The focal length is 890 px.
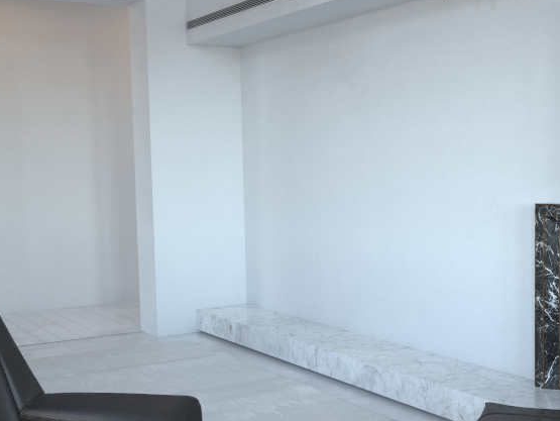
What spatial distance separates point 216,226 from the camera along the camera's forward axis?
6.01m

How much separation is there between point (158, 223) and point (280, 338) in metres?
1.30

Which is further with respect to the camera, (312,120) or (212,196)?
(212,196)

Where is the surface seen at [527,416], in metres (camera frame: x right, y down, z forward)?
(0.70, 0.59, 2.53)

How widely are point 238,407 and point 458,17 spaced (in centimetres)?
205

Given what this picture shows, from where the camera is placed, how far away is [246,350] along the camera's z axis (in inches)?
209

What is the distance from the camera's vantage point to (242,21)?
17.0 feet

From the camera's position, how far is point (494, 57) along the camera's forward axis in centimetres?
396

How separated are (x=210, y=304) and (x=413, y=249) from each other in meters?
1.92

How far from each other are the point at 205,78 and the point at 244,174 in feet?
2.26

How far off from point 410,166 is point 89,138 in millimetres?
3477

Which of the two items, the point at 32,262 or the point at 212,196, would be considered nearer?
the point at 212,196

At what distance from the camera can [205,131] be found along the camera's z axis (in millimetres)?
5941

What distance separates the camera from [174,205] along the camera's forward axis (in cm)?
585

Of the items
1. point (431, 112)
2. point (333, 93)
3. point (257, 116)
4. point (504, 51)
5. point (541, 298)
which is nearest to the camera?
point (541, 298)

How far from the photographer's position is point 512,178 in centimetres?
390

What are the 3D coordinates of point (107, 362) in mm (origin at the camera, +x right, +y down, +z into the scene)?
(-979, 865, 5049)

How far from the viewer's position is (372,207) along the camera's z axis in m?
4.81

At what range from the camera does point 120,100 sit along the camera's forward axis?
288 inches

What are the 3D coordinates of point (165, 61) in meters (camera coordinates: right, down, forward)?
(-0.73, -0.96, 5.79)

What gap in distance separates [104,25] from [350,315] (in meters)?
3.51

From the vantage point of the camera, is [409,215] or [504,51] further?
[409,215]

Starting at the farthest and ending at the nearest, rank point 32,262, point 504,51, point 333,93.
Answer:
1. point 32,262
2. point 333,93
3. point 504,51
